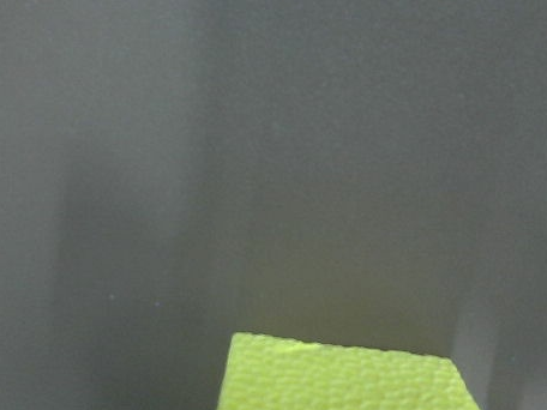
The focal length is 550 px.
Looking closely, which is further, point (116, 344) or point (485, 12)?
point (116, 344)

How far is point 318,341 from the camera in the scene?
154mm

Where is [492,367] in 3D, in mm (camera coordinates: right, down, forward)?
(62, 46, 155)

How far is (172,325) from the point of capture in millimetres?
153

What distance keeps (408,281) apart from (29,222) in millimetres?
102

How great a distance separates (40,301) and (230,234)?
0.056 metres

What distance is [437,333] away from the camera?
0.502 feet

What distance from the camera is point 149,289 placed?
0.151m

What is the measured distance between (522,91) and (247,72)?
69mm

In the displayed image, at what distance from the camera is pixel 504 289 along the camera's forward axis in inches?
5.90

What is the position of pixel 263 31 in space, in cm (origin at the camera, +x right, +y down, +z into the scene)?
(-0.2, -4.3, 13.6)

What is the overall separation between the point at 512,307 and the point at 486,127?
0.050 metres

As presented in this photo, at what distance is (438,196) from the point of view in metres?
0.144

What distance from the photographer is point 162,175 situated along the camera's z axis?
5.69 inches

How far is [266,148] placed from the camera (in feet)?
0.467

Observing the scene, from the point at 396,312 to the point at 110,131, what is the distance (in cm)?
9.0

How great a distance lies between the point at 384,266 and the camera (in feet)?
0.489

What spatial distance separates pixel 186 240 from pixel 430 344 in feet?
0.240

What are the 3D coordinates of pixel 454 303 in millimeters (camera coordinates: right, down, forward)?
(49, 27, 151)
